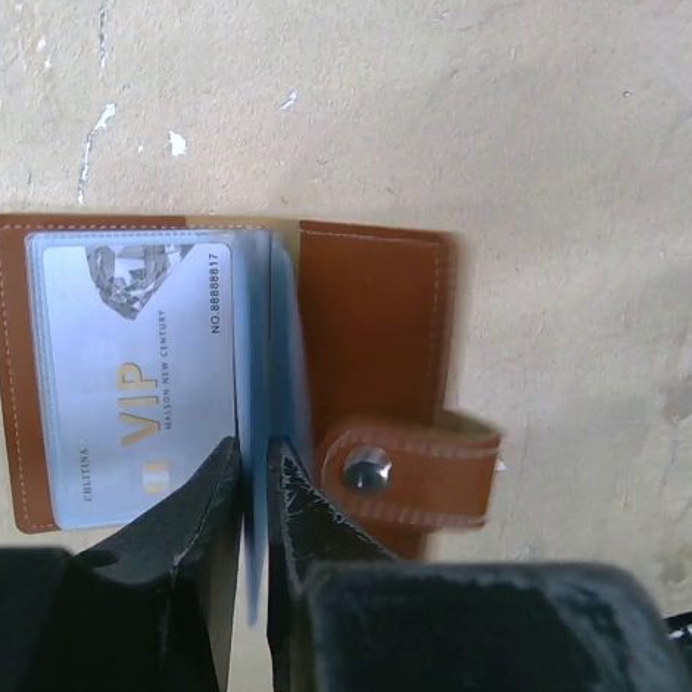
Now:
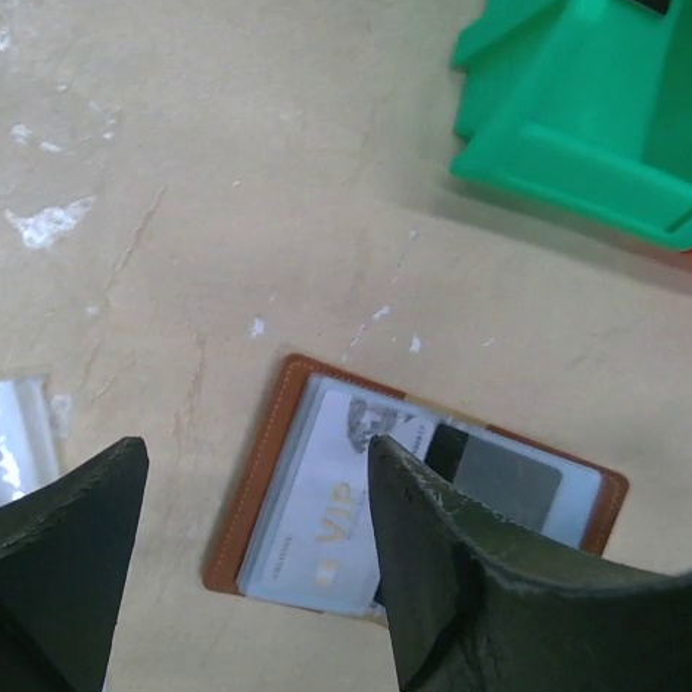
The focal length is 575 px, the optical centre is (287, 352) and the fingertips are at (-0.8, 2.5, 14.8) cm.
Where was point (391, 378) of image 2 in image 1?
[161, 203]
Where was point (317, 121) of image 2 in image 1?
out of view
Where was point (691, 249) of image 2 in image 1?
out of view
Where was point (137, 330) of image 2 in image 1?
out of view
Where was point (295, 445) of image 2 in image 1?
[38, 335]
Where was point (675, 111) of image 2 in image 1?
out of view
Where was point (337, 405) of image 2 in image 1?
[69, 265]
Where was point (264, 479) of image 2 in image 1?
[29, 388]
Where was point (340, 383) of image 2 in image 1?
[68, 235]
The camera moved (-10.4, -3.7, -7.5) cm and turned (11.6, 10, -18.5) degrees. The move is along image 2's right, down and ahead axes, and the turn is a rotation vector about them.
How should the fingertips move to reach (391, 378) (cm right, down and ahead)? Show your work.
In image 1: (161, 203)
Lens distortion: small
Without the rotation = (161, 203) rotated by (-11.6, -10, 18.5) degrees = (96, 268)
Parallax in x = 96 - 391 = -295 px
Pixels from centre = 96 - 287 = -191 px
Depth = (focal length * move right - pixels from centre * move ahead) / parallax = (575 * (-10.4) - (-191) * (-7.5)) / (-295) = (-5980 - 1432.5) / (-295) = -7412.5 / (-295) = 25.1 cm
Right of the camera = (x - centre x) * depth / focal length = (391 - 287) * 25.1 / 575 = 4.5 cm
Down from the camera = (y - centre y) * depth / focal length = (378 - 352) * 25.1 / 575 = 1.1 cm
From the fingertips = (right, down, depth) - fingertips = (4.5, 1.1, 25.1) - (-0.8, 2.5, 14.8) = (5.3, -1.4, 10.3) cm
Between the fingers? no
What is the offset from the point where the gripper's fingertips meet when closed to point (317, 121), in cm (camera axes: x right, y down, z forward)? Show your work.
In image 1: out of view, so can't triangulate
Estimated depth ≈ 23.0 cm
Right of the camera = (x - centre x) * depth / focal length = (317 - 287) * 23.0 / 575 = 1.2 cm
Down from the camera = (y - centre y) * depth / focal length = (121 - 352) * 23.0 / 575 = -9.2 cm
From the fingertips = (right, down, depth) - fingertips = (1.2, -9.2, 23.0) - (-0.8, 2.5, 14.8) = (2.0, -11.7, 8.2) cm
Between the fingers? no
